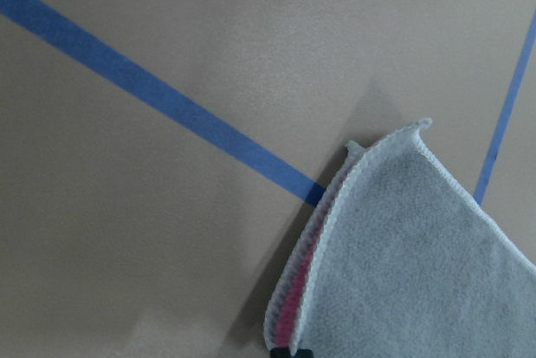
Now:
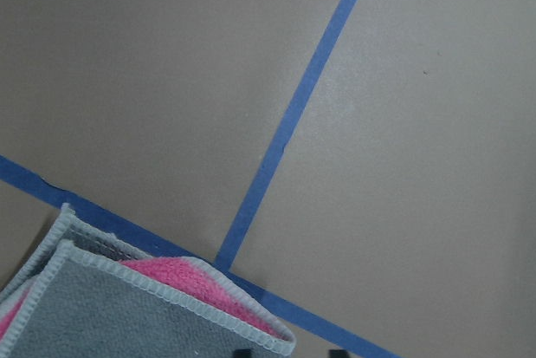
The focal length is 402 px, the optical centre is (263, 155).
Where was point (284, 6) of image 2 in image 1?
[501, 9]
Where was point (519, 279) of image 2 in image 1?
out of view
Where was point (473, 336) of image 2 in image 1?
out of view
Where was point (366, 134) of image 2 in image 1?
out of view
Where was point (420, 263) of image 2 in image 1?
out of view
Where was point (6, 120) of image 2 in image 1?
[302, 133]
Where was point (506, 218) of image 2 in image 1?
out of view
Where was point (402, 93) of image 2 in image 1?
out of view
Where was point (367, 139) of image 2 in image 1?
out of view
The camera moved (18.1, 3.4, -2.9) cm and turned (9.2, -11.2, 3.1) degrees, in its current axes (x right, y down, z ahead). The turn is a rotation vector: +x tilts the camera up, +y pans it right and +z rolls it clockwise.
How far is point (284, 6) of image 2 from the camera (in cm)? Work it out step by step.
Same point in image 1: (501, 9)
Lens distortion: small
Corrected for the turn = (501, 9) rotated by (-9.2, 11.2, -3.1) degrees = (598, 47)
Shift in x = 598 - 284 = 314 px
Pixels from centre = 598 - 263 = 335 px
Depth = (focal length × move right - pixels from centre × move ahead) / shift = (402 × 18.1 - 335 × (-2.9)) / 314 = (7276.2 - (-971.5)) / 314 = 8247.7 / 314 = 26.3 cm
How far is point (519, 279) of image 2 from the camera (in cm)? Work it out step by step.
Same point in image 1: out of view, so can't triangulate
Depth by eye ≈ 29.3 cm
